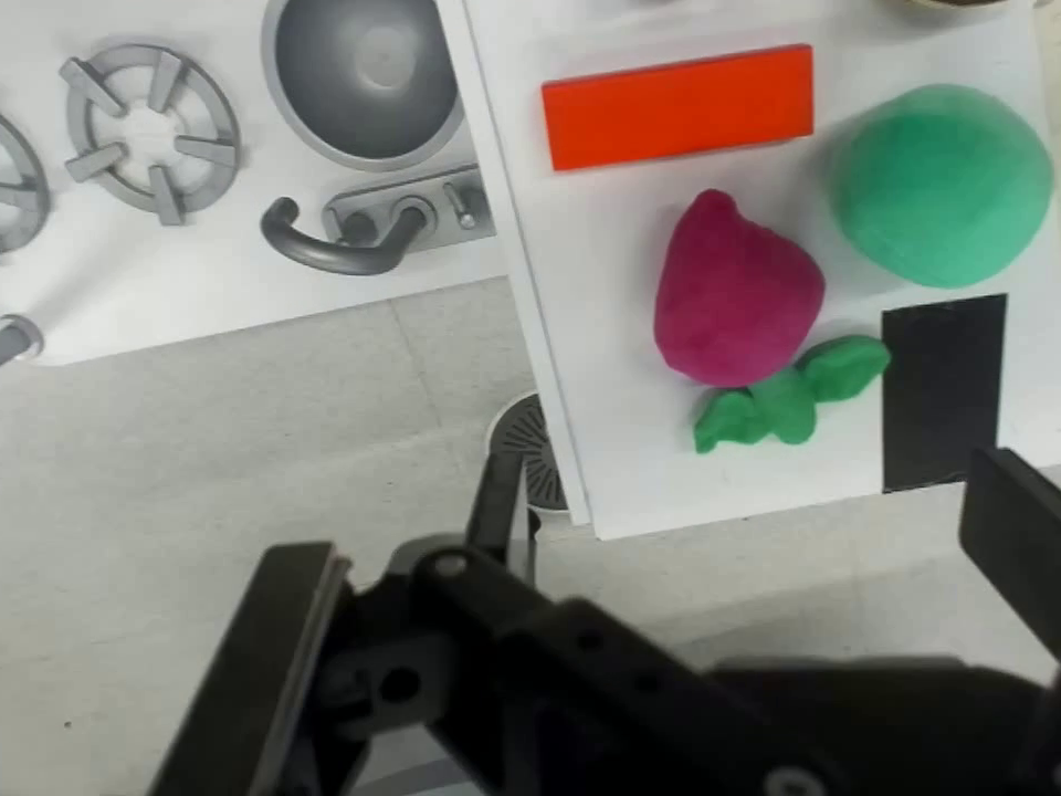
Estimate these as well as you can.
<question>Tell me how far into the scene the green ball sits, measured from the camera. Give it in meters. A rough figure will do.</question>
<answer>Relative to the camera, the green ball sits at a depth of 0.25 m.</answer>
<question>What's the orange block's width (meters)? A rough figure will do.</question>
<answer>The span of the orange block from edge to edge is 0.03 m.</answer>
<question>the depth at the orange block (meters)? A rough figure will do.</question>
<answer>The z-distance from the camera to the orange block is 0.28 m.</answer>
